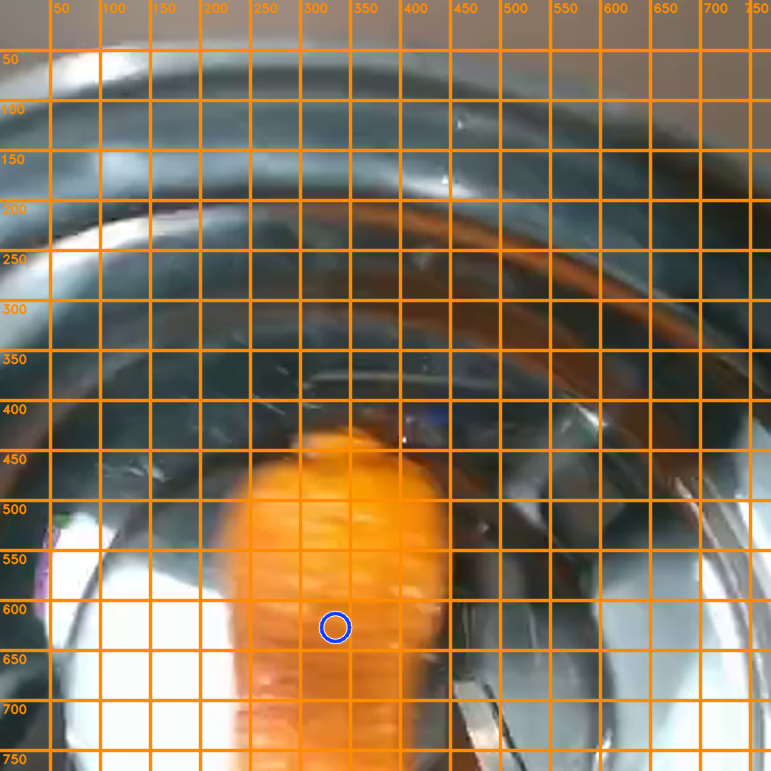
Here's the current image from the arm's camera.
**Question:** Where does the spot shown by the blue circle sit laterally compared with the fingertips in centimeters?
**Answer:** 1.5 cm to the right

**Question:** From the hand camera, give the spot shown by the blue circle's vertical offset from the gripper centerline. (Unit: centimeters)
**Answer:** 1.0 cm up

